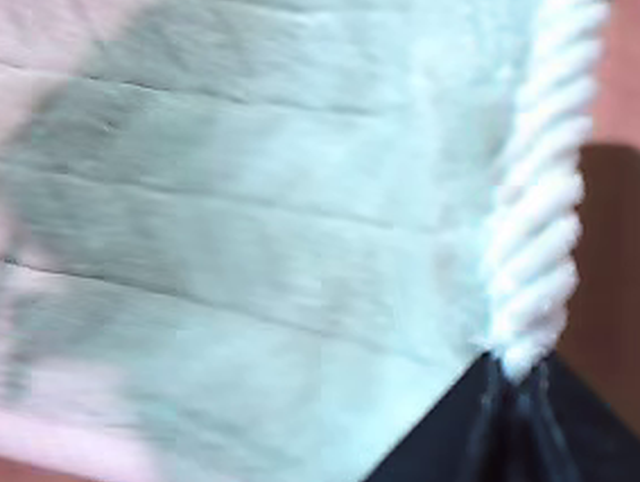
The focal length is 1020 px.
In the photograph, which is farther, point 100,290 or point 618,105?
point 100,290

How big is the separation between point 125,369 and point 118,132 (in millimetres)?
52

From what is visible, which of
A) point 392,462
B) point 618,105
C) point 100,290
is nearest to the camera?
point 392,462

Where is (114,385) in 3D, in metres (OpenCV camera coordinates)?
(-0.044, 0.031, 0.239)

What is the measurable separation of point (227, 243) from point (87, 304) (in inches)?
1.42

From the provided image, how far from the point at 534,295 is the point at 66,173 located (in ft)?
0.464

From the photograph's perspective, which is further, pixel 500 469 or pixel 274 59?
pixel 274 59

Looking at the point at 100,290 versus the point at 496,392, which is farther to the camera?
the point at 100,290

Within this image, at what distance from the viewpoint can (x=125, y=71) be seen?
231mm

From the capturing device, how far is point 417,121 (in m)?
0.212

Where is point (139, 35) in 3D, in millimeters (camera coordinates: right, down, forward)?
(-39, -45, 229)

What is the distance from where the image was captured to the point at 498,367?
0.124 meters

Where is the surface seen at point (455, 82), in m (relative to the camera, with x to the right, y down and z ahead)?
(0.028, -0.033, 0.208)

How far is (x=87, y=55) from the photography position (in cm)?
23.7

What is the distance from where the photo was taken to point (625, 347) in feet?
0.686

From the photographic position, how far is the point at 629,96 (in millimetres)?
204

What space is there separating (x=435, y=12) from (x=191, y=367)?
0.094 m

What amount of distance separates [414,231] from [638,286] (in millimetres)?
48

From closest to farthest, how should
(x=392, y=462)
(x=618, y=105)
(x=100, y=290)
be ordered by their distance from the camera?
1. (x=392, y=462)
2. (x=618, y=105)
3. (x=100, y=290)

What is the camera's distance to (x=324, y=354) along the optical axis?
224 mm

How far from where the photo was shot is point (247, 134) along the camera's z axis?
0.222 meters

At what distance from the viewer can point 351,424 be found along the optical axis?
22.2cm

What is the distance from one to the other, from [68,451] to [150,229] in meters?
0.052
